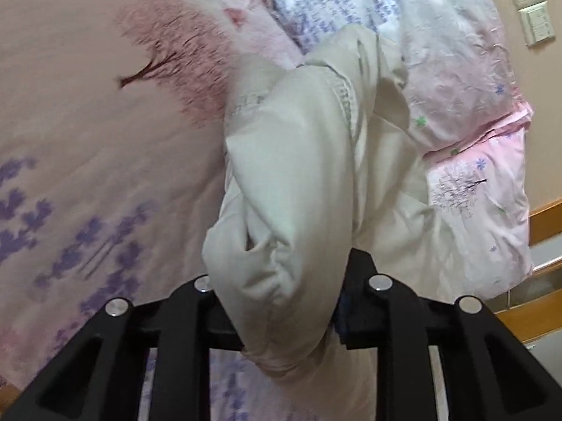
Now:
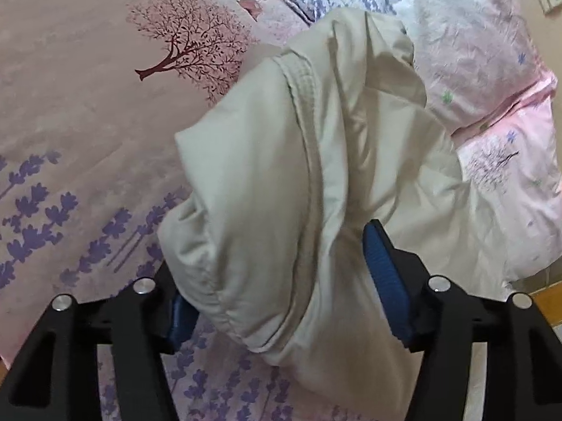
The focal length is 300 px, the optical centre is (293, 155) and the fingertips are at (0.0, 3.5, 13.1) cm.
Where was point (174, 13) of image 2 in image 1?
[159, 19]
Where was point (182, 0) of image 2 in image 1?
[168, 5]
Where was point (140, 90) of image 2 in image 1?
[119, 98]
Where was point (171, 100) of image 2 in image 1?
[148, 110]
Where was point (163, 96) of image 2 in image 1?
[142, 105]
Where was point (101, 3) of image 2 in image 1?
[88, 2]
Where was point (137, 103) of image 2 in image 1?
[115, 111]
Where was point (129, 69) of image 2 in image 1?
[110, 76]
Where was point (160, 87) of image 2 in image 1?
[139, 96]
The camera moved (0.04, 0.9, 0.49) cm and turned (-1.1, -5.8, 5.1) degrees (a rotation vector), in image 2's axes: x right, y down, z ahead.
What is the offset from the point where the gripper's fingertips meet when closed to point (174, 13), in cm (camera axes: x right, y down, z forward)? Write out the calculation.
Same point in image 1: (159, 19)
Lens distortion: too large to triangulate
Estimated depth ≈ 18.8 cm
Right of the camera ≈ -8.7 cm
Down from the camera ≈ -10.4 cm
Offset = (right, down, depth) - fingertips = (-8.7, -10.4, 18.8) - (0.0, 3.5, 13.1) = (-8.7, -13.9, 5.7) cm
Between the fingers? no
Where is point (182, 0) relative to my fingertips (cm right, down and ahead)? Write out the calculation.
Same point in image 1: (168, 5)
Lens distortion: too large to triangulate
Estimated depth ≈ 20.2 cm
Right of the camera ≈ -8.8 cm
Down from the camera ≈ -12.3 cm
Offset = (right, down, depth) - fingertips = (-8.8, -12.3, 20.2) - (0.0, 3.5, 13.1) = (-8.8, -15.8, 7.1) cm
Between the fingers? no
